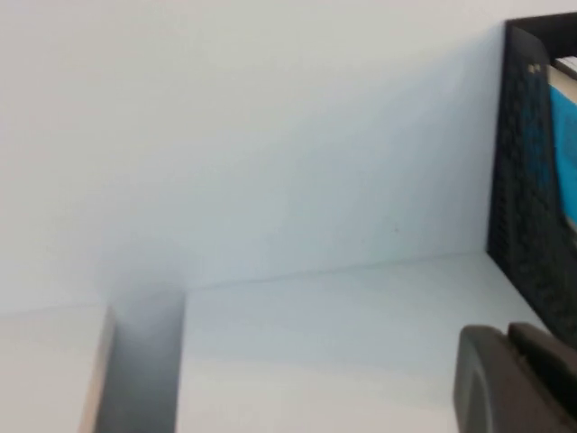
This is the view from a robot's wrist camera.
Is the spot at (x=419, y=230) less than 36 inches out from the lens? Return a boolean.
True
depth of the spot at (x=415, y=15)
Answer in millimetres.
Somewhere near 527 millimetres.
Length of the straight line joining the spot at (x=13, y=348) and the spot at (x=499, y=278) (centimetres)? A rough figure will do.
That's roughly 58 centimetres.
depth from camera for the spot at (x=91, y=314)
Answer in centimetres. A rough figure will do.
The spot at (x=91, y=314) sits about 68 centimetres away.
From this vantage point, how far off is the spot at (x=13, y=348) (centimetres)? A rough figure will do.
Somewhere near 64 centimetres.
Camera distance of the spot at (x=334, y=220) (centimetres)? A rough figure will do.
Roughly 65 centimetres.
